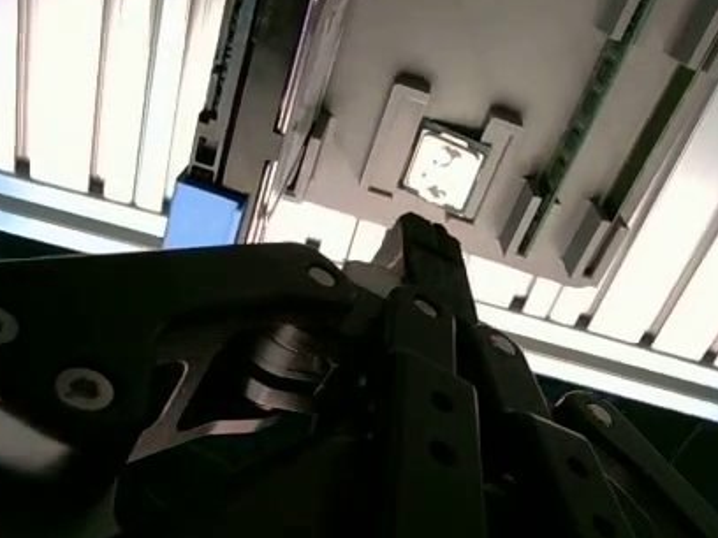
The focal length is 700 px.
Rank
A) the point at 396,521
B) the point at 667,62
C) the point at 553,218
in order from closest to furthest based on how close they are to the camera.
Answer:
the point at 396,521, the point at 667,62, the point at 553,218

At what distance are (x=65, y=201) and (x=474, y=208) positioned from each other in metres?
0.219

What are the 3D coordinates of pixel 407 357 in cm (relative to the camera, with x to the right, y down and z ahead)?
(0.7, 1.3, 10.2)

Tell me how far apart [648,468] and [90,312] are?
0.289 ft

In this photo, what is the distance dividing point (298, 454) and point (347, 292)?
4.0 cm

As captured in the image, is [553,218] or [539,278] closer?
[553,218]

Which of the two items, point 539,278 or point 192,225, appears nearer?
point 192,225

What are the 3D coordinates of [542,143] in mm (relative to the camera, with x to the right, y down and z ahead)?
(90, -61, 342)

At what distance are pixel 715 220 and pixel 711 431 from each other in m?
1.287

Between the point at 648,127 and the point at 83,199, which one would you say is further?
the point at 83,199

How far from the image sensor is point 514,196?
1.156 ft

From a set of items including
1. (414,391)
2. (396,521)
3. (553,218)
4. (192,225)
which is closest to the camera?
(396,521)

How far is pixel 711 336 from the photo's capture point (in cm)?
39.5

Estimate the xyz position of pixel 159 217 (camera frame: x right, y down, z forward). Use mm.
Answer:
(-109, -28, 383)

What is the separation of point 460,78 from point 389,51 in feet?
0.115

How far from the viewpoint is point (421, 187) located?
34.9 cm

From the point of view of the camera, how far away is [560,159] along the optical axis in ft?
1.091

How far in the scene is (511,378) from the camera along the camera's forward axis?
0.117 metres

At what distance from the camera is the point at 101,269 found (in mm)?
97

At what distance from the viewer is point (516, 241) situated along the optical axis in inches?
13.50

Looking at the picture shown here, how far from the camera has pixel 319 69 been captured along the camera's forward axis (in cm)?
25.7

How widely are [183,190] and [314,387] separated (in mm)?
99

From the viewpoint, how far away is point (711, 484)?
1.517m
